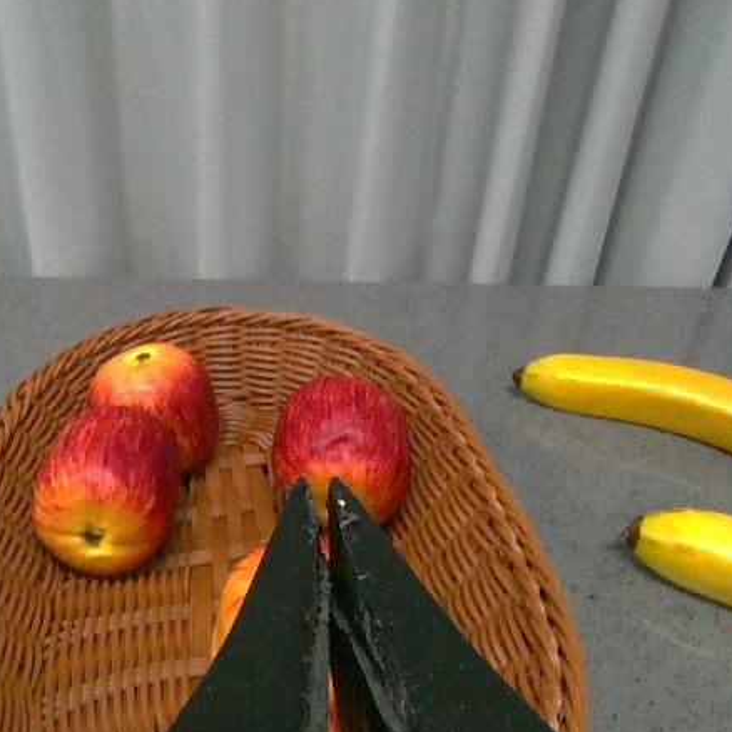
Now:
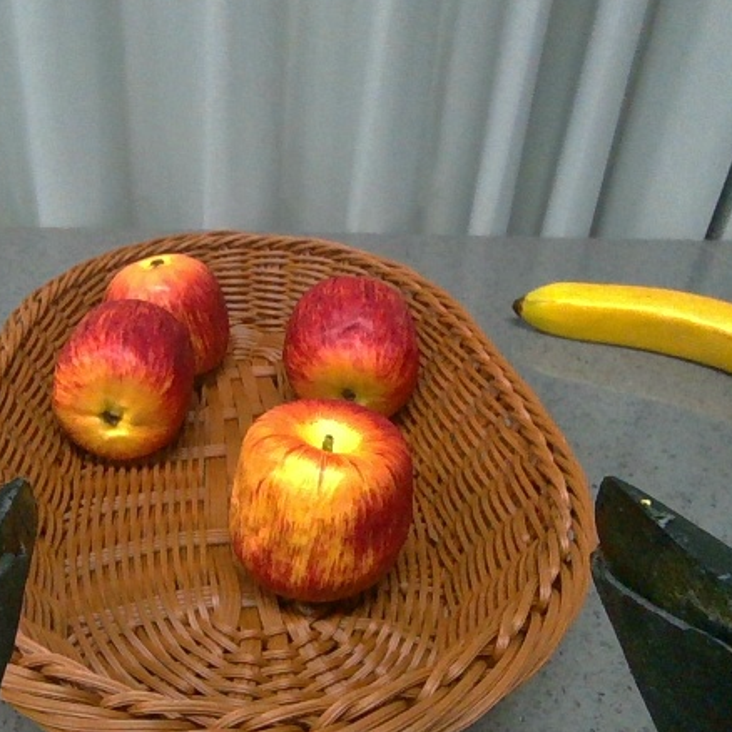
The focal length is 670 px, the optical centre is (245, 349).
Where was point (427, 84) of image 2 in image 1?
[426, 133]
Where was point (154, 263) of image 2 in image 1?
[140, 357]
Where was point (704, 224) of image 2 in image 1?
[712, 271]
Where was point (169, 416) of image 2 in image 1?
[153, 535]
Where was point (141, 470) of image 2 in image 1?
[125, 582]
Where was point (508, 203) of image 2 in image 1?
[511, 250]
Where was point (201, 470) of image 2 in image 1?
[186, 582]
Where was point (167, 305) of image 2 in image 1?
[153, 407]
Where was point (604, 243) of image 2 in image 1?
[608, 292]
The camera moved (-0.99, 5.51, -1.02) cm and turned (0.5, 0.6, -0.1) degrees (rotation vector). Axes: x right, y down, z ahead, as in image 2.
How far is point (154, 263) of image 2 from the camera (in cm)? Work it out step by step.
In image 1: (140, 357)
Lens distortion: small
Without the rotation = (140, 357) rotated by (-0.5, -0.6, 0.1) degrees = (133, 363)
Disparity in y = 363 − 263 = 100 px
Pixels from centre = 363 − 349 = 14 px
Depth = (focal length × move down − pixels from centre × move ahead) ÷ disparity = (670 × 5.51 − 14 × (-1.02)) ÷ 100 = (3691.7 − (-14.28)) ÷ 100 = 3705.98 ÷ 100 = 37.1 cm
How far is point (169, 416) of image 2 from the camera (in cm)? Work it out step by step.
In image 1: (153, 535)
Lens distortion: small
Without the rotation = (153, 535) rotated by (-0.5, -0.6, 0.1) degrees = (145, 541)
Disparity in y = 541 − 416 = 125 px
Pixels from centre = 541 − 349 = 192 px
Depth = (focal length × move down − pixels from centre × move ahead) ÷ disparity = (670 × 5.51 − 192 × (-1.02)) ÷ 125 = (3691.7 − (-195.84)) ÷ 125 = 3887.54 ÷ 125 = 31.1 cm
